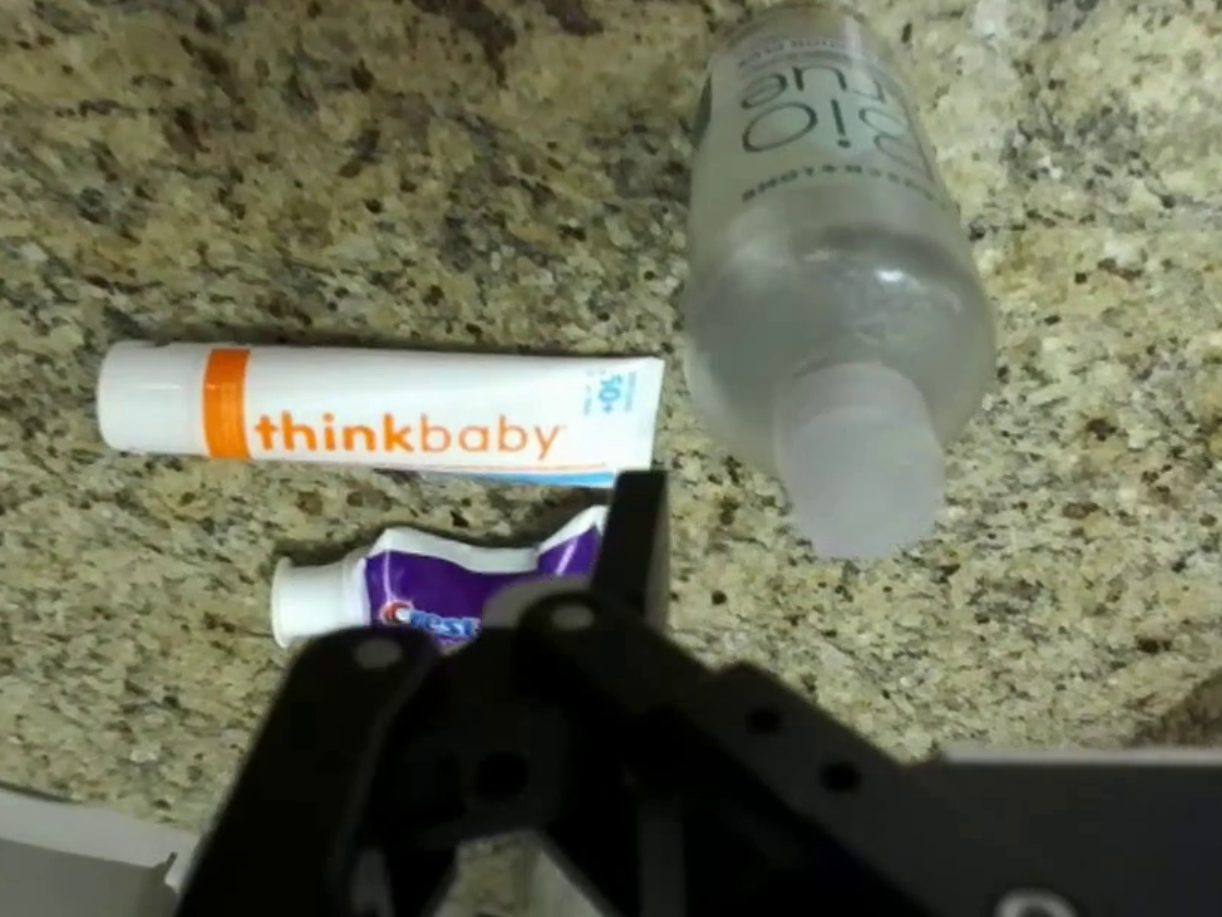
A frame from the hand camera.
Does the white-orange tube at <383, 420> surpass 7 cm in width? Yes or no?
No
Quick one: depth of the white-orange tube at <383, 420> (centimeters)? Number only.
32.9
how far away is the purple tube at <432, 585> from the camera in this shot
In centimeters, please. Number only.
37.8
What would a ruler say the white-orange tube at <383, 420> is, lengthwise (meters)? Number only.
0.161
